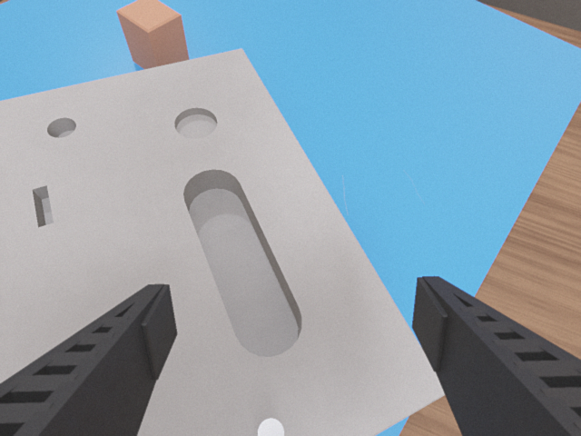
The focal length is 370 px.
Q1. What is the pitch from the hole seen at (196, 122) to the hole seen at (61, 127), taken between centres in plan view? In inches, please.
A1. 2.5 in

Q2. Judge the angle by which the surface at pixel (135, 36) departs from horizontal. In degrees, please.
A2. 90 deg

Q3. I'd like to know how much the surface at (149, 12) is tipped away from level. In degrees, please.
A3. 0 deg

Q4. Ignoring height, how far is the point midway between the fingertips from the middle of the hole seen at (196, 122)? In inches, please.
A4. 4.4 in

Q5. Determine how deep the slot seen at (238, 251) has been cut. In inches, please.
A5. 0.6 in

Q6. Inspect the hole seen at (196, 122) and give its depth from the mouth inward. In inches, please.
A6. 0.2 in

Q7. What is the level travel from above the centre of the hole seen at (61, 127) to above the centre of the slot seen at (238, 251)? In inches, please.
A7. 4.2 in

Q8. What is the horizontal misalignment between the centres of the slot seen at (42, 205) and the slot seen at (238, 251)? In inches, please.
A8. 3.3 in

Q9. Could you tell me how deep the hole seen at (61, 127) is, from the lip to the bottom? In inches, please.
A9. 0.3 in

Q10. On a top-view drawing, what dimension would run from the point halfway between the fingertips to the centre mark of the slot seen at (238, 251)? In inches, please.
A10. 1.5 in

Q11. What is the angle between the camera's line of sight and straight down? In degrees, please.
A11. 30 deg

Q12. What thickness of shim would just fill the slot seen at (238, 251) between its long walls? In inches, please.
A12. 1.0 in

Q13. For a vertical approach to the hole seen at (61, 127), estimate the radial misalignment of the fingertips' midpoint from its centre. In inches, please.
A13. 5.7 in

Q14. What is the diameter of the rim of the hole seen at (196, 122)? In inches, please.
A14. 0.8 in

